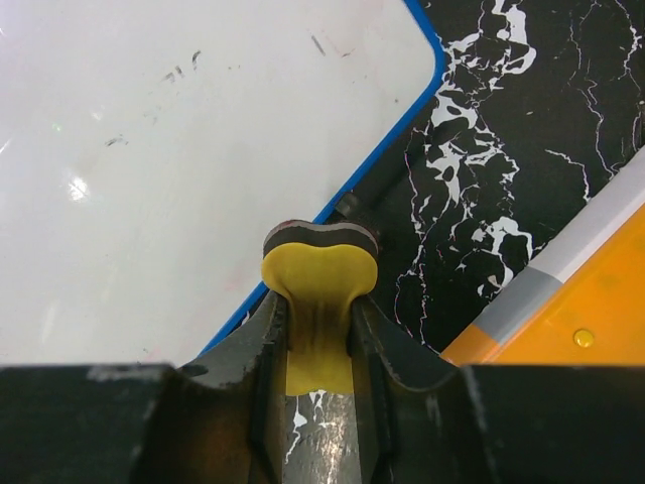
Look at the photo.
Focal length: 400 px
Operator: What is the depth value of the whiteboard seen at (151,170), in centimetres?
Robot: Around 18.0 centimetres
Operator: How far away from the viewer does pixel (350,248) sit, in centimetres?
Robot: Around 12.0 centimetres
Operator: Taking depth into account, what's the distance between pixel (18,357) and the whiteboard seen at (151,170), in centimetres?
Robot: Around 11.2 centimetres
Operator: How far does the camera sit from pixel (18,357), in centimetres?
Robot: Around 18.8 centimetres
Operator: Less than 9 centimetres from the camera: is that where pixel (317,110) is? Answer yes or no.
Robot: No
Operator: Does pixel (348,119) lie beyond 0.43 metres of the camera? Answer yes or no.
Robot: No
